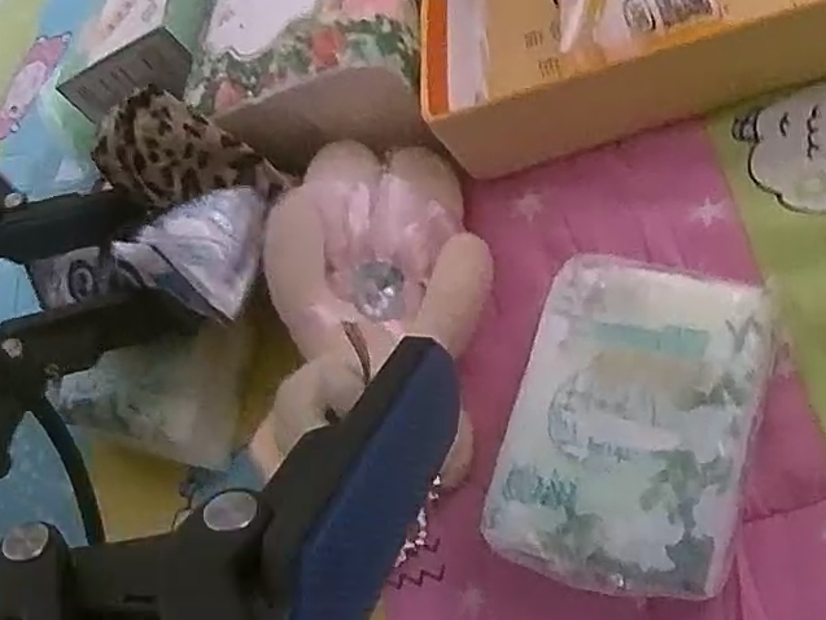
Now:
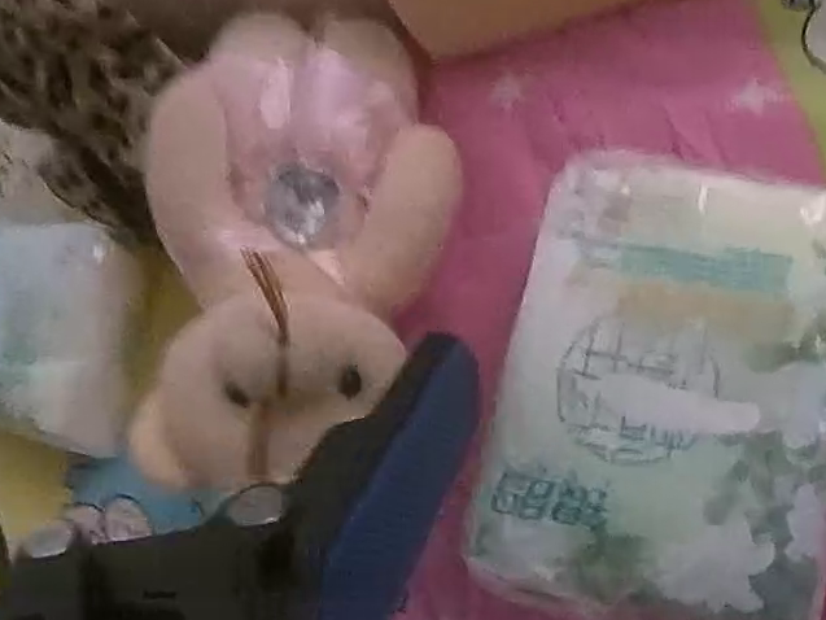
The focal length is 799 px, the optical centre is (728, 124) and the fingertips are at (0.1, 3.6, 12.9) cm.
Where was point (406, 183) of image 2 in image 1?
[452, 274]
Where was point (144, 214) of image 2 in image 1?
[262, 292]
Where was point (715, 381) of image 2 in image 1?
[653, 415]
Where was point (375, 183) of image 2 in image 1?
[430, 274]
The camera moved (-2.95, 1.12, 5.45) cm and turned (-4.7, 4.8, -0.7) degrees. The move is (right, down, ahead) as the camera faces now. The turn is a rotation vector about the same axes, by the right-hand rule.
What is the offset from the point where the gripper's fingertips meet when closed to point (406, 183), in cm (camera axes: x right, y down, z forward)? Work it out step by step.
Same point in image 1: (452, 274)
Lens distortion: too large to triangulate
Depth by eye ≈ 14.0 cm
Right of the camera ≈ -6.0 cm
Down from the camera ≈ 1.1 cm
From the fingertips = (right, down, depth) - fingertips = (-6.0, 1.1, 14.0) - (0.1, 3.6, 12.9) = (-6.1, -2.5, 1.1) cm
Between the fingers? no
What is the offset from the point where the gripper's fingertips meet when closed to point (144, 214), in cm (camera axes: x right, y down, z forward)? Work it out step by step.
Same point in image 1: (262, 292)
Lens distortion: too large to triangulate
Depth by eye ≈ 15.2 cm
Right of the camera ≈ -13.9 cm
Down from the camera ≈ 2.1 cm
From the fingertips = (right, down, depth) - fingertips = (-13.9, 2.1, 15.2) - (0.1, 3.6, 12.9) = (-14.0, -1.5, 2.3) cm
Between the fingers? no
